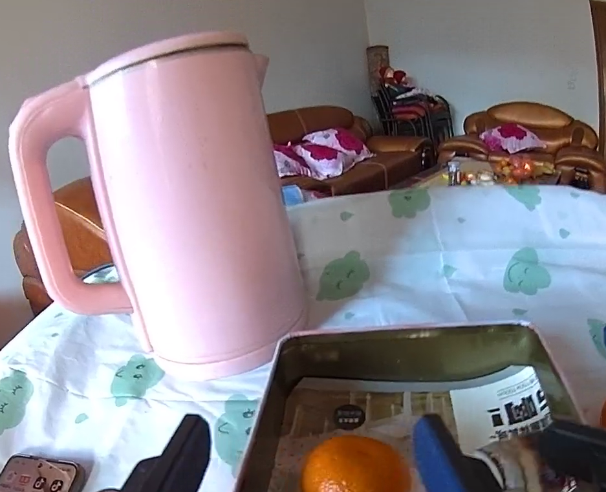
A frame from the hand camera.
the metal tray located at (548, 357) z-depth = 16.8 cm
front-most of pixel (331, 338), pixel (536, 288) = pixel (331, 338)
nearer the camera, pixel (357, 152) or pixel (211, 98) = pixel (211, 98)
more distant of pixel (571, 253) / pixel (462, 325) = pixel (571, 253)
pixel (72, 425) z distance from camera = 22.7 cm
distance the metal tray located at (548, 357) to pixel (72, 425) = 30.8 cm
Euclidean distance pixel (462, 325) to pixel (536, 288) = 16.2 cm
